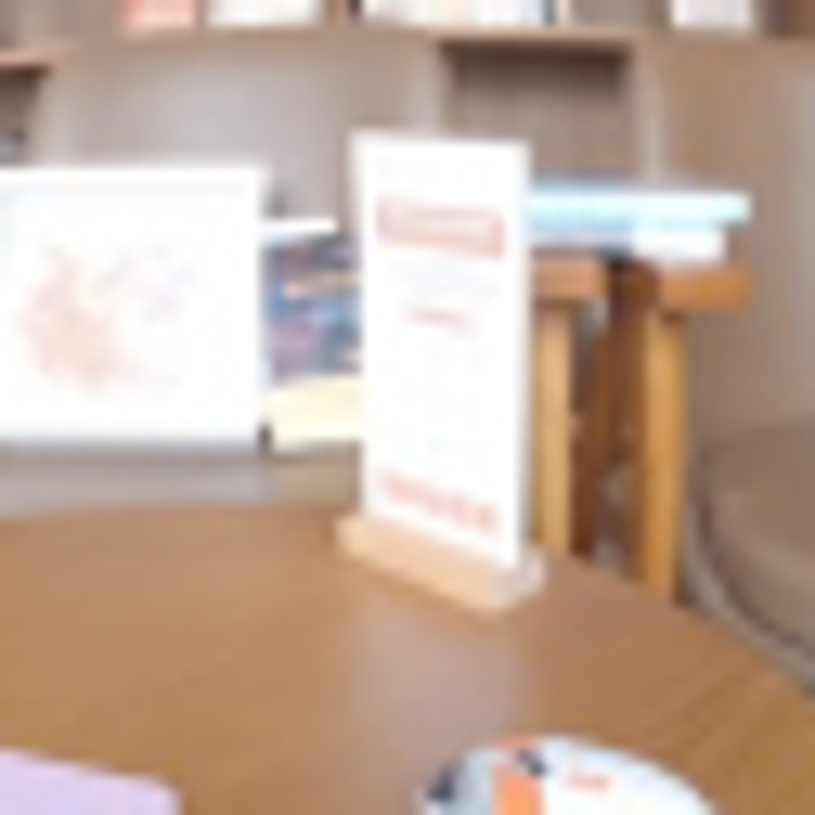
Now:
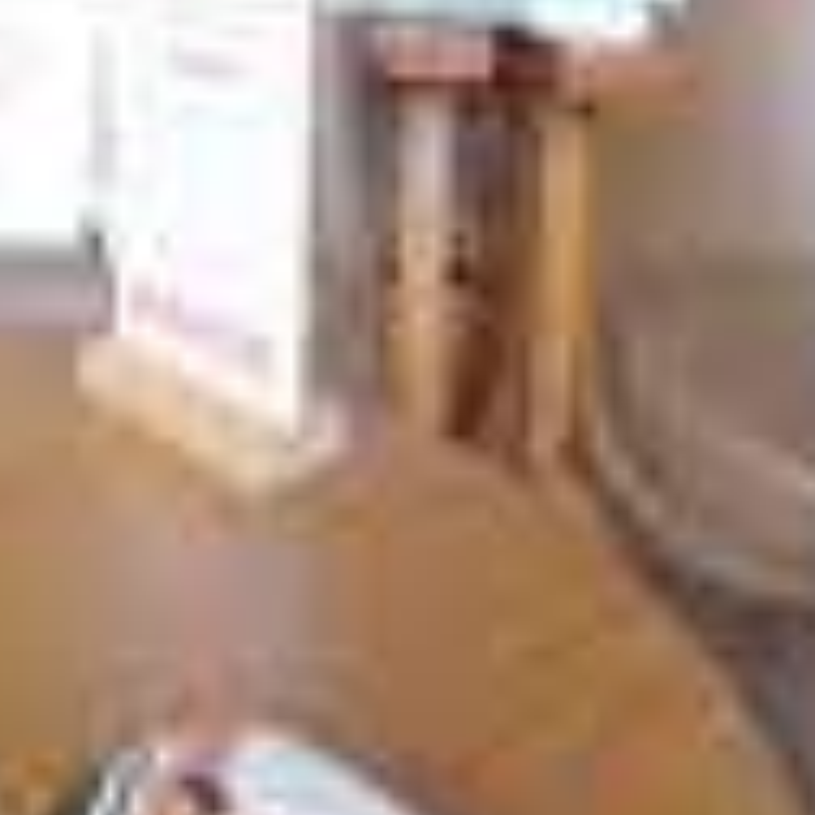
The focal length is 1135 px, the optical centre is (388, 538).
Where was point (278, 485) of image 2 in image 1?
[504, 608]
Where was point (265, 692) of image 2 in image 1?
[537, 722]
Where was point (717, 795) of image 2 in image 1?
out of view
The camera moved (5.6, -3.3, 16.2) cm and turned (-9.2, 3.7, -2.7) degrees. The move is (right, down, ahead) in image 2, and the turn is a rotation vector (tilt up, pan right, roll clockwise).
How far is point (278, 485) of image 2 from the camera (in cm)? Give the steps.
Match in image 1: (504, 608)
Lens distortion: small
Corrected for the turn = (504, 608) rotated by (9.2, -3.7, 2.7) degrees = (431, 429)
Shift in x = 431 - 278 = 153 px
Pixels from centre = 431 - 388 = 43 px
Depth = (focal length * move right - pixels from centre * move ahead) / shift = (1135 * 5.6 - 43 * 16.2) / 153 = (6356 - 696.6) / 153 = 5659.4 / 153 = 37.0 cm
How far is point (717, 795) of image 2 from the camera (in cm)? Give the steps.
Match in image 1: out of view, so can't triangulate
Depth by eye ≈ 26.2 cm
